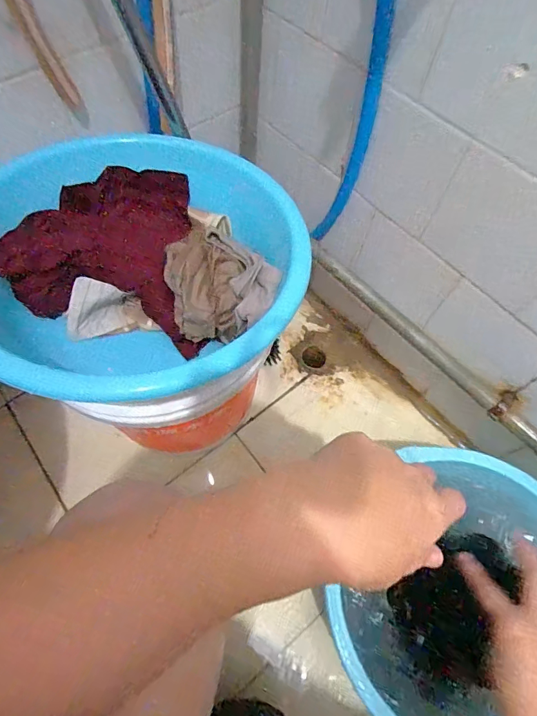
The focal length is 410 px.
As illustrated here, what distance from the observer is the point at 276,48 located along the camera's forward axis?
523mm

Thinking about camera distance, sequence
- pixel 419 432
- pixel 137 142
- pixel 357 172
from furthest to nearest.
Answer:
pixel 419 432 → pixel 357 172 → pixel 137 142

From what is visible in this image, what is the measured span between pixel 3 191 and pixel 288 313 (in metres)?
0.330

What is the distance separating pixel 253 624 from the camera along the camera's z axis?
24.37 inches

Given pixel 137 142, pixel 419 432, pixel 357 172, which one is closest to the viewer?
pixel 137 142

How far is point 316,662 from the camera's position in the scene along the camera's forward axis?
608 mm

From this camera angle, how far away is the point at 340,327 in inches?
32.47

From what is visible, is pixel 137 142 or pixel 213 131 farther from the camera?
pixel 213 131

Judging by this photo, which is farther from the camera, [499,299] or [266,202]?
[499,299]

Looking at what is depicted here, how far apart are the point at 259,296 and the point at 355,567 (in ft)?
0.877

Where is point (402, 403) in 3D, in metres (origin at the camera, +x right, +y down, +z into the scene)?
(0.247, 0.082, 0.776)

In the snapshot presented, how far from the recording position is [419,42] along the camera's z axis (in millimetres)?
401

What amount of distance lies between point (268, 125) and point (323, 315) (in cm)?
36.1

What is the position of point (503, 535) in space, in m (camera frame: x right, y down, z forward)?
(0.320, 0.242, 0.584)

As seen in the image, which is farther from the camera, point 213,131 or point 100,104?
point 213,131

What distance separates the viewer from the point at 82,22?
1.446 ft

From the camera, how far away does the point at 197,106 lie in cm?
59.8

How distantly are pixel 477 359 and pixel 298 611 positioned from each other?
45.4cm

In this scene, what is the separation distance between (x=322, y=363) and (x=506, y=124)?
1.602 feet

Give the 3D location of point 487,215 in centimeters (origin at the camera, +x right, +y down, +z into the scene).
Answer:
(24.7, -16.2, 47.3)

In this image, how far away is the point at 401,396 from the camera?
0.783m

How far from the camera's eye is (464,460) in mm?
601

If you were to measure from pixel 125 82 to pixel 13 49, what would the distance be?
12.6cm
